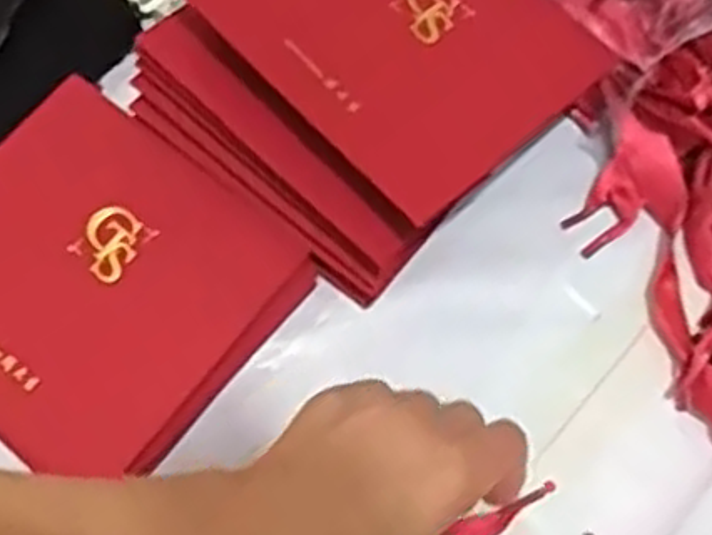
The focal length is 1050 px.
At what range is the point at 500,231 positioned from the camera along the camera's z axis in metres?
0.484

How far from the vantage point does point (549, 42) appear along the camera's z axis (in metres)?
0.452

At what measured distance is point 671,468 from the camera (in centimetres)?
45.4

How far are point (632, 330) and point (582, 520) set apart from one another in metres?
0.087

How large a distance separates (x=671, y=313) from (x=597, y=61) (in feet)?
0.378

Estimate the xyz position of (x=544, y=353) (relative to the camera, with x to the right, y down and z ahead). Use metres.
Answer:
(0.083, 0.038, 0.470)

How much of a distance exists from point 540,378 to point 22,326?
0.224m

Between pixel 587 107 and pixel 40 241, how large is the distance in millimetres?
250

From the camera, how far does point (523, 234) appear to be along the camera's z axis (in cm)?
48.4

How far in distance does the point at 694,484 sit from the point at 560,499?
5.7 cm

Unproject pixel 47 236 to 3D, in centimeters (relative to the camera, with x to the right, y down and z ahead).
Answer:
(-13.2, -1.3, 44.6)

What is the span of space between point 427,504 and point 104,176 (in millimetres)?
201

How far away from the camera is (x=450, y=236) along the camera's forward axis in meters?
0.486

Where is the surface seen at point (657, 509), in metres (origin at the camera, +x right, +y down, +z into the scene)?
(0.127, 0.101, 0.449)

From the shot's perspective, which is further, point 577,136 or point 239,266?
point 577,136

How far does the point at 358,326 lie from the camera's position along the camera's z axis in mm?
472

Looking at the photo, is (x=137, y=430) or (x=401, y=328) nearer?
(x=137, y=430)

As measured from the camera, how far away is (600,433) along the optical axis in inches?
18.07

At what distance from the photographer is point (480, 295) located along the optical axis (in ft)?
1.569

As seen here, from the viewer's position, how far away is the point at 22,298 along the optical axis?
438mm
